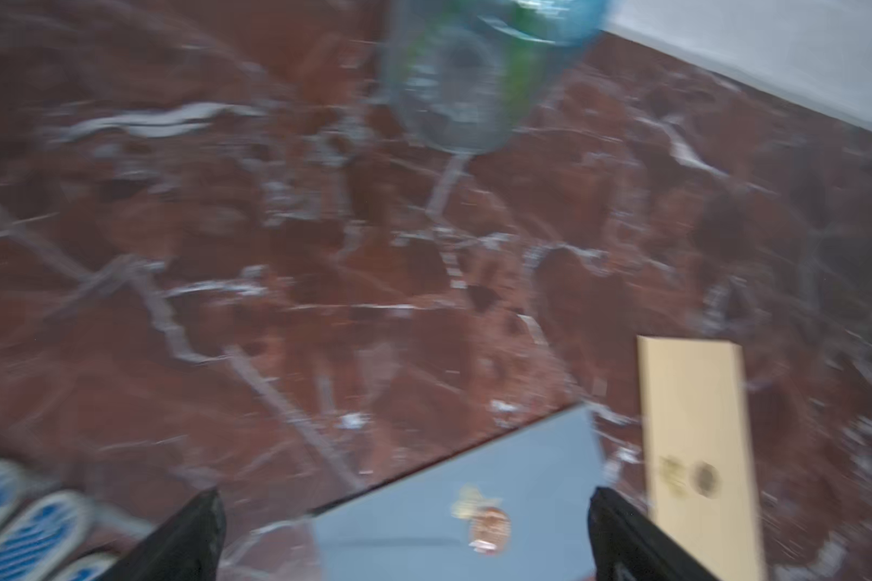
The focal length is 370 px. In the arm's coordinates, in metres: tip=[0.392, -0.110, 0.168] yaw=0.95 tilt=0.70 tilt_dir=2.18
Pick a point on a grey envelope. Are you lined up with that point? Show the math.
Grey envelope: pixel (405, 575)
Going straight down, the gripper lands at: (341, 427)
Offset right in the picture ≈ 0.044 m
Offset up in the picture ≈ -0.089 m
Picture right, in the arm's axes = (cos(yaw), sin(yaw)) = (cos(0.95), sin(0.95)) = (0.582, 0.813)
Picture up, in the arm's axes = (-sin(yaw), cos(yaw)) = (-0.813, 0.582)
Move = offset right × picture right + offset up × picture up = 0.044 × (0.582, 0.813) + (-0.089) × (-0.813, 0.582) = (0.098, -0.016) m
Goal = tip + move = (0.392, -0.110) + (0.098, -0.016) = (0.490, -0.126) m
Length of the move = √(0.098² + (-0.016)²) = 0.099 m
Lined up (within 0.02 m)? 0.099 ≥ 0.02, so no
